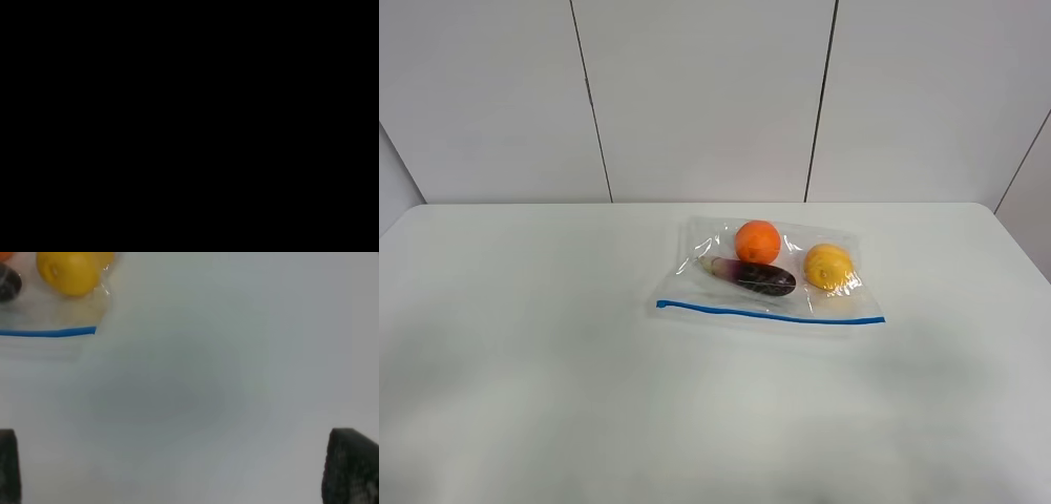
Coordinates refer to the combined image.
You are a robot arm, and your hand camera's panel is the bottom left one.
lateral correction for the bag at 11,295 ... left
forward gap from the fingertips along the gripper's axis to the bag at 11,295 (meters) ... 0.407
